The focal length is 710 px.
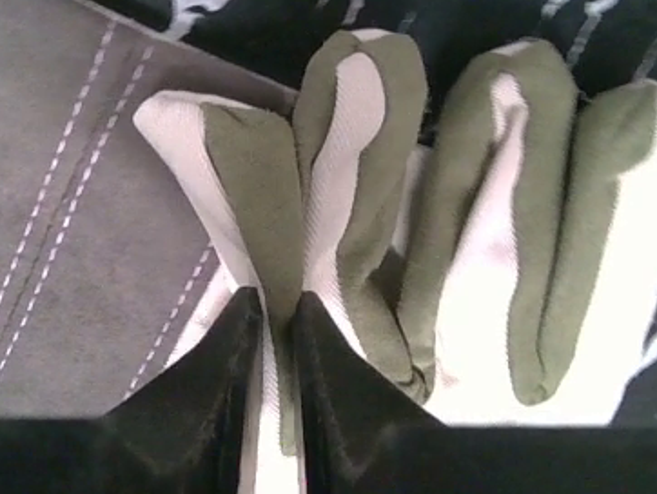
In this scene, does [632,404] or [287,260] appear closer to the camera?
[287,260]

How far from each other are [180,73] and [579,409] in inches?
5.22

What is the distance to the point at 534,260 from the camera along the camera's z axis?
6.32 inches

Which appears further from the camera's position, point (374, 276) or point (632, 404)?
point (632, 404)

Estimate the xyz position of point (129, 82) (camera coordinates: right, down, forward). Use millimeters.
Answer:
(-39, -32, 136)

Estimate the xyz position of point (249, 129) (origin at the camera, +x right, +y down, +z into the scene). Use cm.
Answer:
(-1.5, -2.2, 13.4)

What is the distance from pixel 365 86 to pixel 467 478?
0.11 m

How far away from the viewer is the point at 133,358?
0.17 metres

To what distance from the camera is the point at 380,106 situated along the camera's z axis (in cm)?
13.6

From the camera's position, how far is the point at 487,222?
0.15 m

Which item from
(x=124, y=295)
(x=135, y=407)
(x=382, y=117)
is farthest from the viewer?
(x=124, y=295)

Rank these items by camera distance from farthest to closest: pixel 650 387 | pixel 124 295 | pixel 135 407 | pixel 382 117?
pixel 650 387 → pixel 124 295 → pixel 382 117 → pixel 135 407

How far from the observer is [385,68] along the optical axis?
135mm

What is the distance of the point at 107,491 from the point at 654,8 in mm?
159

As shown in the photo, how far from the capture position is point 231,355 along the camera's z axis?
10.4cm

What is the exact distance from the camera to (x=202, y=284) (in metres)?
0.16

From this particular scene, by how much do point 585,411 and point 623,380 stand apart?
0.041ft

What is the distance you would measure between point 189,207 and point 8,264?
1.61 inches

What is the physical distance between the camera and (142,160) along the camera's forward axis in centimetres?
14.6

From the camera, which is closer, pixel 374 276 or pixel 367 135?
pixel 367 135

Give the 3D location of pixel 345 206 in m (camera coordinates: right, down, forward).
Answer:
(0.003, -0.008, 0.141)

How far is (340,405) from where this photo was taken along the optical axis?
0.09 meters

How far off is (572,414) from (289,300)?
9.2cm
